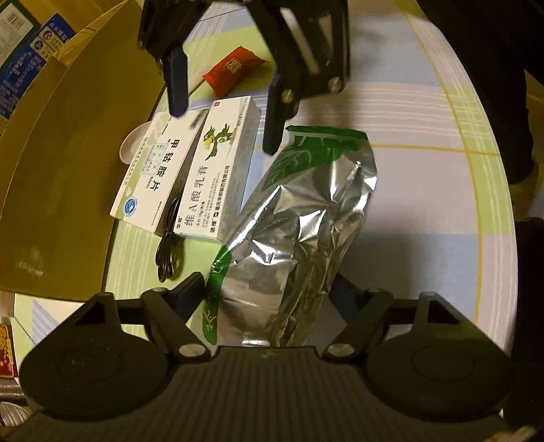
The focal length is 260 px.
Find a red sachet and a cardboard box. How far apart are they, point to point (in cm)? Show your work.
Red sachet: pixel (240, 62), depth ≈ 23.4 cm
Cardboard box: pixel (212, 197), depth ≈ 18.0 cm
Difference across the image ≈ 15.2 cm
Depth difference = 23.4 − 18.0 = 5.4 cm
Straight-line distance = √(difference across the image² + depth difference²) = √(15.2² + 5.4²) = 16.1 cm
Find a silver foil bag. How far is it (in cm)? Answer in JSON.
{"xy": [272, 273], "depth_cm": 12.1}
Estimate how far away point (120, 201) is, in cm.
21.4
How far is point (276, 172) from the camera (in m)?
0.149
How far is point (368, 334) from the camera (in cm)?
6.6
